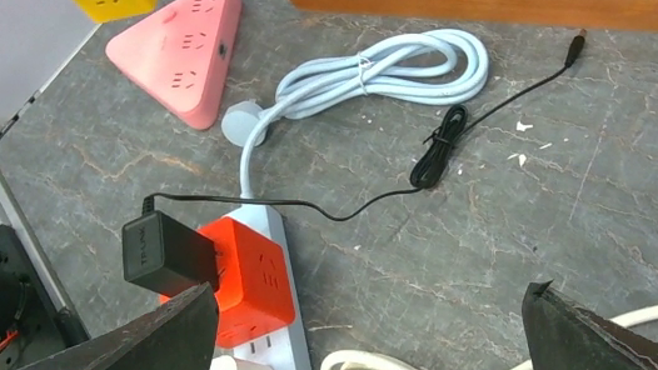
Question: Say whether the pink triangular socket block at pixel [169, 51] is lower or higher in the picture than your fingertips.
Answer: Higher.

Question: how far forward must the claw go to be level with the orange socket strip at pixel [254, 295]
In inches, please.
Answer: About 3.6 in.

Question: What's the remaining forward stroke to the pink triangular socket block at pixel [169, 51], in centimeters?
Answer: About 35.8 cm.

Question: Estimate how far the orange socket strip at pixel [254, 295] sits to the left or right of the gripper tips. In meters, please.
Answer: Left by 0.069 m.

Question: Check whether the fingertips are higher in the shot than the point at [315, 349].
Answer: Yes.

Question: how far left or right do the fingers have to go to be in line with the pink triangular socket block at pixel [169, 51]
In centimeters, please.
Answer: Left by 18.6 cm.

